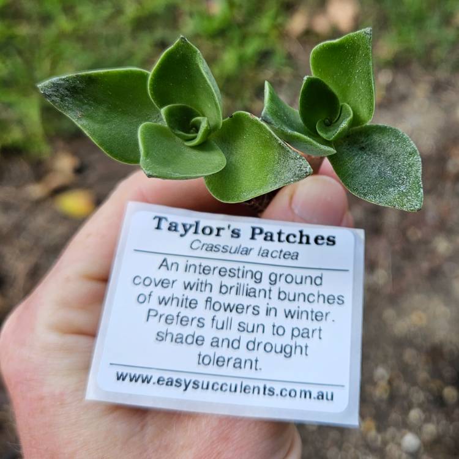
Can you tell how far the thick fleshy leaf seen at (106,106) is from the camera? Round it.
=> 0.17m
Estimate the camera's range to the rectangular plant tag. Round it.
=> 0.18m
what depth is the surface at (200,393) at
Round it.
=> 0.18m
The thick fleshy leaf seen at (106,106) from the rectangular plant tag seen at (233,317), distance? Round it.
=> 0.06m
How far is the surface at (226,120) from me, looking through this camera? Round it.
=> 0.17m
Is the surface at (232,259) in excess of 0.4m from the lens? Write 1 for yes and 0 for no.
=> 0
